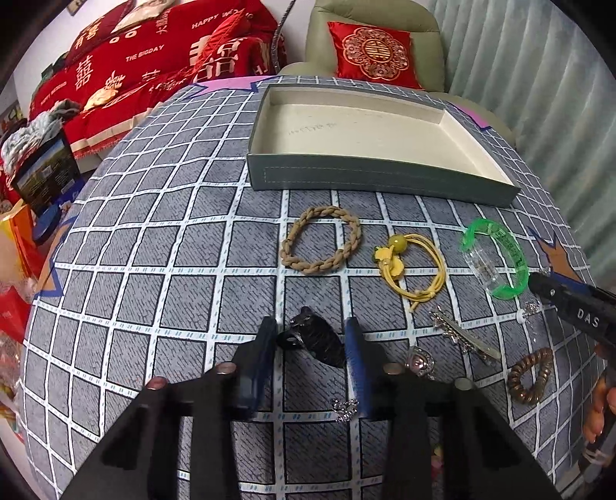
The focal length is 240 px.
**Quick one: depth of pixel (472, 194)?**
0.193 m

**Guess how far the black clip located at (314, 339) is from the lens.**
0.113 m

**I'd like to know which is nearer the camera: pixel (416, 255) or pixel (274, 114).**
Pixel (416, 255)

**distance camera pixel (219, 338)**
0.123 m

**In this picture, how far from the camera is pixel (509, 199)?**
0.195 m

